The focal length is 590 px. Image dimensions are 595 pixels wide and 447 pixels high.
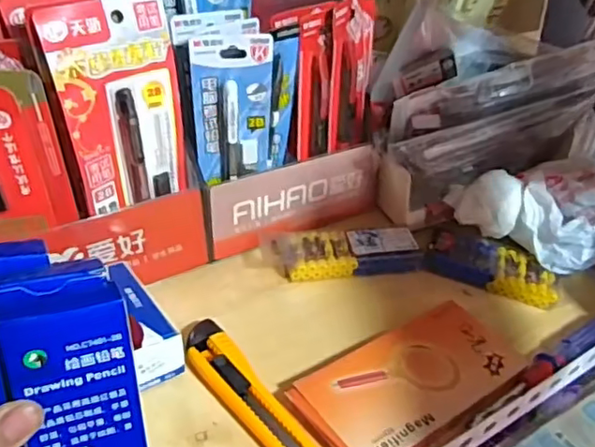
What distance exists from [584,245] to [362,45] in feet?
0.861

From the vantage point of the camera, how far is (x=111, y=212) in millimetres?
455

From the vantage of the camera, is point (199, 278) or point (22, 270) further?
point (199, 278)

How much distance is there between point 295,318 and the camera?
0.472 m

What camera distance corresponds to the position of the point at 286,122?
20.75 inches

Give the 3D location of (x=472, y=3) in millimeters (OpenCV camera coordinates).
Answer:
(162, -202, 560)

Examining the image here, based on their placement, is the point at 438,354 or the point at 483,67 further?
the point at 483,67

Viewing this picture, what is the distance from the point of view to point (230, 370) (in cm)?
41.1

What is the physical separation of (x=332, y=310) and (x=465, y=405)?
0.135 meters

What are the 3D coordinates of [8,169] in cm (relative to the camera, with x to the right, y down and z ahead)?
(-19.0, -3.5, 39.9)

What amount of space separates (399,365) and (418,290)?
0.372 feet

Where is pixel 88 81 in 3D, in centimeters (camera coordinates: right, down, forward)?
(-13.5, -9.1, 39.7)

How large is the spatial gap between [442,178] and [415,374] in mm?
244

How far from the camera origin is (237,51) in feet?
1.442

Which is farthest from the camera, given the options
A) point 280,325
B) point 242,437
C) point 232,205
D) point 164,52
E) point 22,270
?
point 232,205

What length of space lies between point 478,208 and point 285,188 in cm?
17.7

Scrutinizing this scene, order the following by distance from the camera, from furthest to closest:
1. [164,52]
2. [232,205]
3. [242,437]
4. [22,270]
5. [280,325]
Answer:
1. [232,205]
2. [280,325]
3. [164,52]
4. [242,437]
5. [22,270]

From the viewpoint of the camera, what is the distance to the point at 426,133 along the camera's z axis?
21.39 inches

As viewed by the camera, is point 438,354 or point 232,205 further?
point 232,205

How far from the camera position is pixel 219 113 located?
0.470m

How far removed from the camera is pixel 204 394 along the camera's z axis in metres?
0.402

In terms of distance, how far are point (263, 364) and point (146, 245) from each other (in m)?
0.138

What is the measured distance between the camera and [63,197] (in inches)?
17.16
